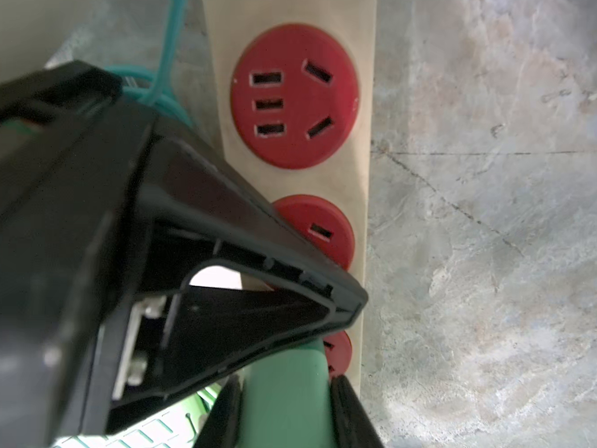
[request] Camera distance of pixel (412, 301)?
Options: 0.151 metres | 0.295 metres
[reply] 0.151 metres
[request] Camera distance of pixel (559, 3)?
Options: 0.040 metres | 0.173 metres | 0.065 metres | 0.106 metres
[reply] 0.106 metres
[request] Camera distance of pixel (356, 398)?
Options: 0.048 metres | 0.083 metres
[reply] 0.083 metres
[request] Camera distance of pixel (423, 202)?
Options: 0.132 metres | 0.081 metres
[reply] 0.132 metres
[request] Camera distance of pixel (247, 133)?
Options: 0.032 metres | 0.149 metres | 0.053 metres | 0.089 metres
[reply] 0.089 metres
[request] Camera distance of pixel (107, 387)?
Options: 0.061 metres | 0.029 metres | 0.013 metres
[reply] 0.061 metres
